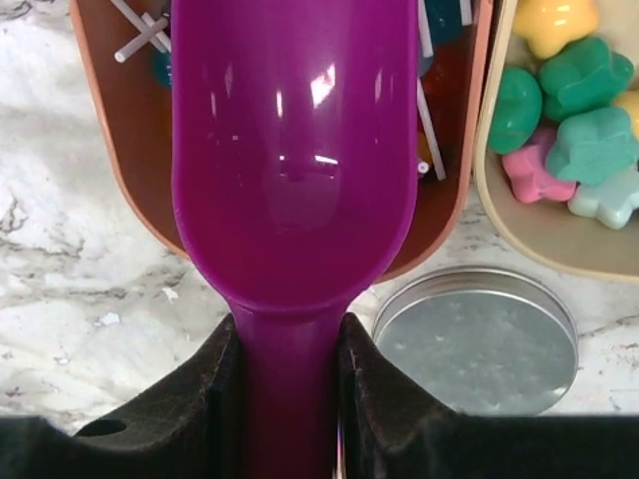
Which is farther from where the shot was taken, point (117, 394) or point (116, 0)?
point (117, 394)

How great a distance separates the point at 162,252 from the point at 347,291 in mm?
132

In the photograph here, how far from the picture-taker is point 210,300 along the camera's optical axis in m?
0.24

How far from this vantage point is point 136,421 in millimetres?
74

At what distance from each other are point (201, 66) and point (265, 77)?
0.02 m

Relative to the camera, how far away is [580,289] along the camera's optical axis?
0.20 m

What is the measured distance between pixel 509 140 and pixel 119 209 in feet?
0.51

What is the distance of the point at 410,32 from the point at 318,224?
5.1 centimetres

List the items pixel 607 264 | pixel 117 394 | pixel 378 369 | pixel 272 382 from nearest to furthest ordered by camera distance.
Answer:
pixel 378 369 → pixel 272 382 → pixel 607 264 → pixel 117 394

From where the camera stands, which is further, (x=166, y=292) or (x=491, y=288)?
(x=166, y=292)

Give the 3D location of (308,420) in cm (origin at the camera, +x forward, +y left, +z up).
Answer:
(11.9, 0.2, -4.1)

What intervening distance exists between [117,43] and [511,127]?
110 mm

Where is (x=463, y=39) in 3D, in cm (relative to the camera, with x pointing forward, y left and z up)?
(14.8, -4.0, 5.5)

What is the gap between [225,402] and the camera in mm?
90

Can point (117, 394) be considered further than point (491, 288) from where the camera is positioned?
Yes

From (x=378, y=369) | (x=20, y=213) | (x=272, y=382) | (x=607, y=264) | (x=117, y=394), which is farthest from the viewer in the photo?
(x=117, y=394)

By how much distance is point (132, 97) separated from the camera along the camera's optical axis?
15.3 cm

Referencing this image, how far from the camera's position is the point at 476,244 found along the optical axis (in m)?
0.20

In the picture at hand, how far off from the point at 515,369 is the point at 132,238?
0.17 metres

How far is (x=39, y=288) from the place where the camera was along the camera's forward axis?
25.7 centimetres

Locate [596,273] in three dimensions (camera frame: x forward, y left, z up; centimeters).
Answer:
(14.5, -7.7, -1.0)

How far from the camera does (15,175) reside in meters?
0.22

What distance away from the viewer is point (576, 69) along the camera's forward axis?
13.9 cm
